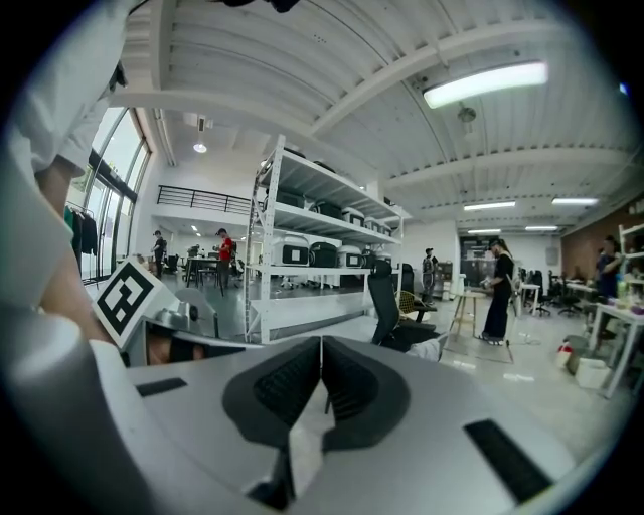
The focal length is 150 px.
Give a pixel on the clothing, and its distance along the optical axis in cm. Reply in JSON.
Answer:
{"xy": [428, 348], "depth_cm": 38.4}

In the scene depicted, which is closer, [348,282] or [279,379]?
[279,379]

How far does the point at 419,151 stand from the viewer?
1.89m

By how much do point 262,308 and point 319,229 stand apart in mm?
1013

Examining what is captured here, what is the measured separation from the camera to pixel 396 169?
249.6 centimetres

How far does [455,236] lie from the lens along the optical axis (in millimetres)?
3876

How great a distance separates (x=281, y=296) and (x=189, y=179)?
6.05m

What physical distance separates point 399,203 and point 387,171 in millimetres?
1292

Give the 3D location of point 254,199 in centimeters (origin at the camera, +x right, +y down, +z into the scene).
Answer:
(-65.7, -56.6, 131.7)

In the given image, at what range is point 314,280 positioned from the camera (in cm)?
512.5

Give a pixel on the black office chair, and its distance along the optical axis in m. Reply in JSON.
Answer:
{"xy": [387, 301], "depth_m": 1.291}

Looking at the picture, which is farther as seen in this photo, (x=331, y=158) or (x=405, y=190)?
(x=405, y=190)

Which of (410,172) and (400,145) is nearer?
(400,145)

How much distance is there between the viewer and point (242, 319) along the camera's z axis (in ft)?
6.76

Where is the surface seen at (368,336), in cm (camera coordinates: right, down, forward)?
(56.1, 95.6, 172.4)

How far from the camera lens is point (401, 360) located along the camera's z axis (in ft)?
0.22

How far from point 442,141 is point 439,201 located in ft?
7.61

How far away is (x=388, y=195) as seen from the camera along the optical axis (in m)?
3.39

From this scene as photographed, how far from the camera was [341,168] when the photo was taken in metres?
2.37
